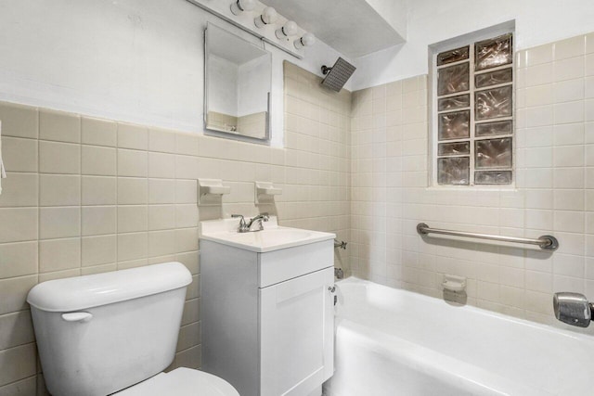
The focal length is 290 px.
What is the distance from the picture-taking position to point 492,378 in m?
1.11

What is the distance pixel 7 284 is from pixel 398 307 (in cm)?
211

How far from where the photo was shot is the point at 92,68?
114cm

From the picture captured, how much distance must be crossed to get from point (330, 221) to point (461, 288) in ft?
3.25

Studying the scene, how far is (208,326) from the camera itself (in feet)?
4.66

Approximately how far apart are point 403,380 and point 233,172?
1315mm

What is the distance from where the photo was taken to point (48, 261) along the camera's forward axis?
105cm

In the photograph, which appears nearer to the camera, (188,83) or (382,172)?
(188,83)

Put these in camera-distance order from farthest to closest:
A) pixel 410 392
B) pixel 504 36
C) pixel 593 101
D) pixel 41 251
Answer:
pixel 504 36, pixel 593 101, pixel 410 392, pixel 41 251

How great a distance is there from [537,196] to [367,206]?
1.10 metres

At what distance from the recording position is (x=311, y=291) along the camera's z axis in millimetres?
1382

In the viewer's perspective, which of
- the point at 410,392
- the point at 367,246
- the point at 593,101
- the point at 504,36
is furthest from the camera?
the point at 367,246

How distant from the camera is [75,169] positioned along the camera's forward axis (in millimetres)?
1098

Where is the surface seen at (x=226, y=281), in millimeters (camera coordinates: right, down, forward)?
(-318, 380, 1310)

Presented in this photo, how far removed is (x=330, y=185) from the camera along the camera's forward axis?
2.30m

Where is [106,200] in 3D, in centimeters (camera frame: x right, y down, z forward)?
(-77, 1, 117)

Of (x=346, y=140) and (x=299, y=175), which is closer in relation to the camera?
(x=299, y=175)

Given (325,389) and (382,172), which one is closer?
(325,389)

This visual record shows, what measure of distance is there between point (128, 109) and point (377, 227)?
1.87 meters

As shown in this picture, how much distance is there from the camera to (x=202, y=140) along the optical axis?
1484 millimetres

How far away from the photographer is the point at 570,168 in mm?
1565

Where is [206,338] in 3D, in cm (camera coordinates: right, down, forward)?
(-45, 70, 144)

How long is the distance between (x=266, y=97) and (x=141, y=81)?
2.43 feet
